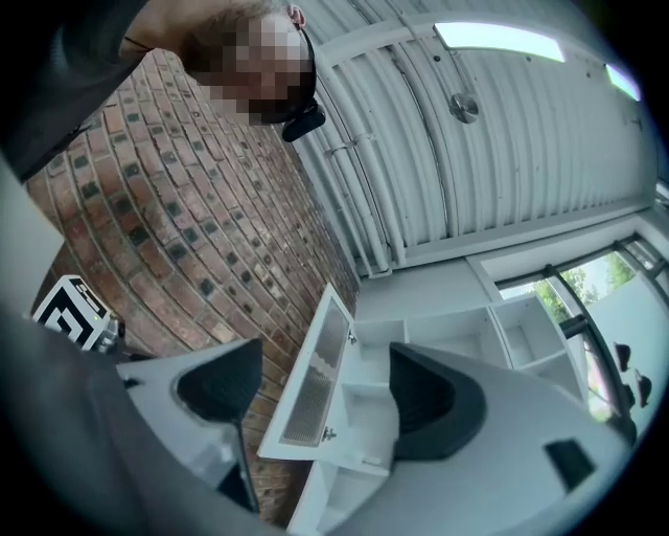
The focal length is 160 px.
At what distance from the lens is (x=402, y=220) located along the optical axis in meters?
1.373

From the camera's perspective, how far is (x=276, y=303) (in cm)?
56.8

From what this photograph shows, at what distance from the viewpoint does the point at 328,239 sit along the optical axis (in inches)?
43.10

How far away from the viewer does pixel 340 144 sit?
2.716 ft

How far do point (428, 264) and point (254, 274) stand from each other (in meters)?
1.501

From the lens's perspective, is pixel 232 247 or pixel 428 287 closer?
pixel 232 247

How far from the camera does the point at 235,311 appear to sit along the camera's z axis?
0.418 metres

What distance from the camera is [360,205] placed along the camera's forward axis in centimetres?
102.4

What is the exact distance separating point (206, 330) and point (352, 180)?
1.051 meters

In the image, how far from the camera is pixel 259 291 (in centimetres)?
51.2

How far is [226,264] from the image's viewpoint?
0.419m

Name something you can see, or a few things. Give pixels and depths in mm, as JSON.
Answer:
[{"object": "door", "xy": [315, 361], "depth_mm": 495}]

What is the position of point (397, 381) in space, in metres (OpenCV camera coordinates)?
(0.037, 0.064, 0.073)

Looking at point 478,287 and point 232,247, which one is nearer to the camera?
point 232,247

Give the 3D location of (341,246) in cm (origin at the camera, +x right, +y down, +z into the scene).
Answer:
(8.1, -15.9, 127.0)

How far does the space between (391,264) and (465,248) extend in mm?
716

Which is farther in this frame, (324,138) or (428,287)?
(428,287)

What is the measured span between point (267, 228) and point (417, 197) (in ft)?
4.279
